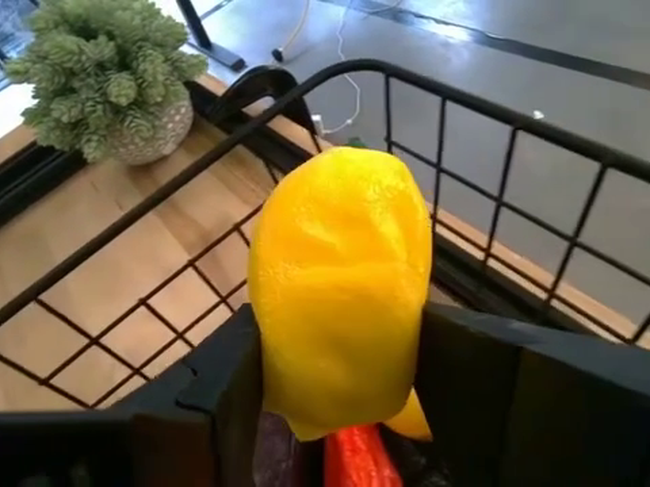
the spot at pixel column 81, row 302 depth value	32.0 centimetres
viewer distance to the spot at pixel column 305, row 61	205.2 centimetres
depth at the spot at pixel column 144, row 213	16.7 centimetres
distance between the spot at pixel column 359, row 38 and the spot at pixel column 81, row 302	204.5 centimetres
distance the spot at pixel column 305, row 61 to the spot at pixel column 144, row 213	206.3 centimetres
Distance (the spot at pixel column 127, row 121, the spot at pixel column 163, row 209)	7.6 centimetres
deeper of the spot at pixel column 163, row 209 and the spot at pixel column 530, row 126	the spot at pixel column 163, row 209
